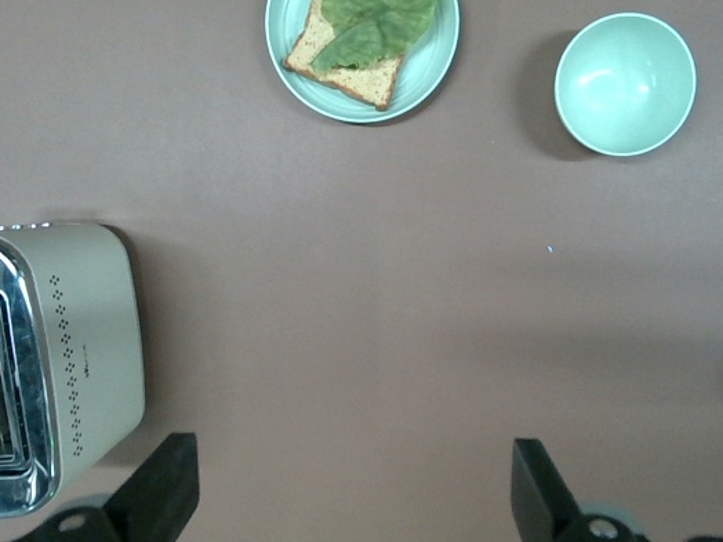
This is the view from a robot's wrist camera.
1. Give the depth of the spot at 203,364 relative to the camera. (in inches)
24.9 in
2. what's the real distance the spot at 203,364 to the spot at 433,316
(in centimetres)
27.3 cm
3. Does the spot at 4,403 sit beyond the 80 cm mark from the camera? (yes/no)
no
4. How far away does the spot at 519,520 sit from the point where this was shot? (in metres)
0.141 m
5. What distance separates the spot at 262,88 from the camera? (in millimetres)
582 mm
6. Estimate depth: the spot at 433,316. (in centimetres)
60.1 cm
